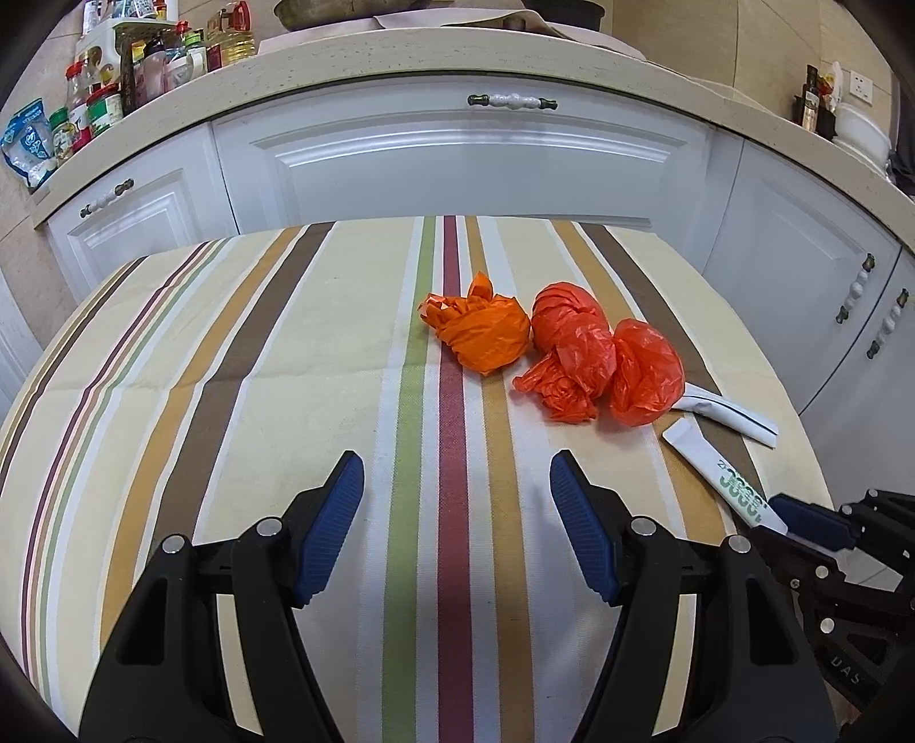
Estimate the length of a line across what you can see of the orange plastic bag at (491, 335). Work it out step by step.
Actual span ≈ 4.3 cm
Edge pixels: (458, 297), (513, 361)
Span in pixels = √((513 - 458)² + (361 - 297)²) = 84 px
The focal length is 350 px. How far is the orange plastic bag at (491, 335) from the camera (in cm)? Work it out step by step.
Depth = focal length · actual span / span in pixels = 350 · 4.3 / 84 = 17.9 cm
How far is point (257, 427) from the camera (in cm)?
16.1
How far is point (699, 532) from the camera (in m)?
0.120
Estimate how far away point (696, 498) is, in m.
0.131
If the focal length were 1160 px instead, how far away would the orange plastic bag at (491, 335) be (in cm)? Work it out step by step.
Depth = focal length · actual span / span in pixels = 1160 · 4.3 / 84 = 59.4 cm
